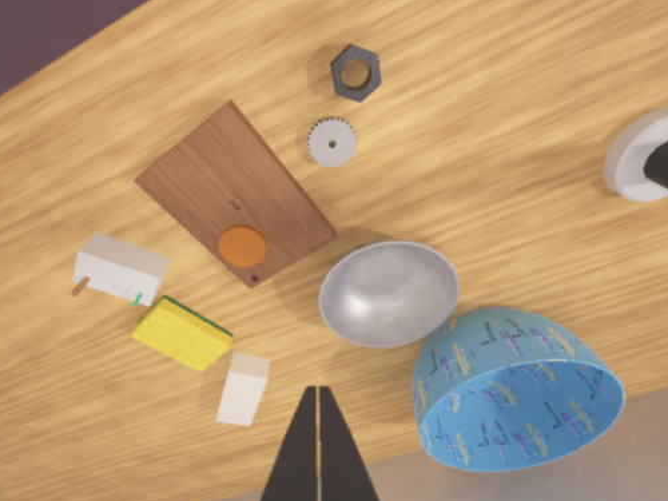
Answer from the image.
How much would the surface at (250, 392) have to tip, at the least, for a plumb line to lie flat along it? 90 degrees
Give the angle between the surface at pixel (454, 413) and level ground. 69 degrees
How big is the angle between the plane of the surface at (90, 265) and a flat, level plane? 0 degrees
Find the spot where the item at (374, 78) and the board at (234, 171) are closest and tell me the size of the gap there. 8 cm
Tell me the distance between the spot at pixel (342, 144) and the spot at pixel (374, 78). 6 cm
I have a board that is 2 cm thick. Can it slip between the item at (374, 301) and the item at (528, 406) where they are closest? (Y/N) Y
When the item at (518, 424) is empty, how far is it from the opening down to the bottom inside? 10 cm
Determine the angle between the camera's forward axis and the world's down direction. 35 degrees
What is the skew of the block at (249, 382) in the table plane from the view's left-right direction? 71 degrees
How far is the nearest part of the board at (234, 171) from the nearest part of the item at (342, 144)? 3 cm
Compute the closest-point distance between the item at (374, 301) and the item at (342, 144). 8 cm
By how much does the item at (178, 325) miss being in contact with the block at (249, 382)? 2 cm
